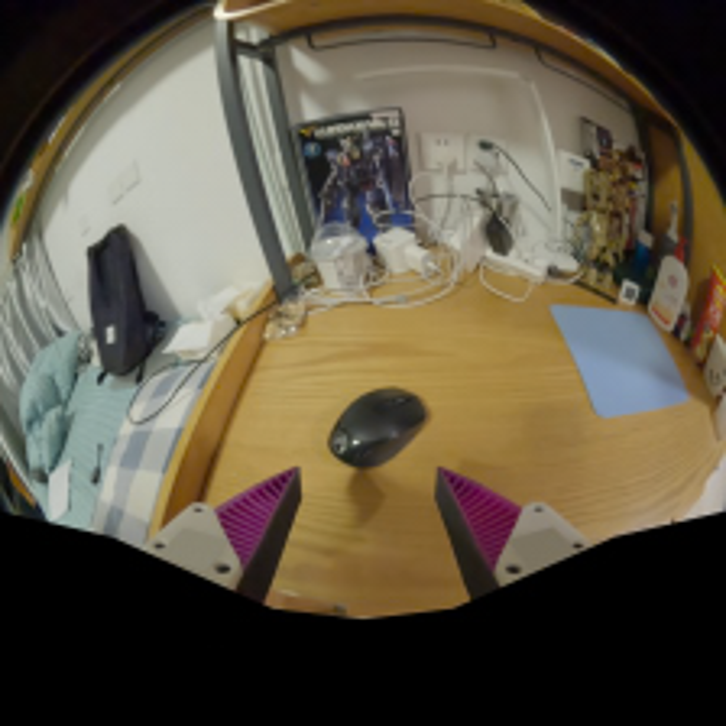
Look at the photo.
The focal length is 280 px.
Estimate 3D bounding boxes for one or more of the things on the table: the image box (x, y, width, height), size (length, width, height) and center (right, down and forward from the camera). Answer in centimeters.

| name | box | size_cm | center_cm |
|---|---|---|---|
| black computer mouse | [327, 389, 101, 78] | [9.1, 5.8, 3.6] | [1.6, 6.4, 26.6] |

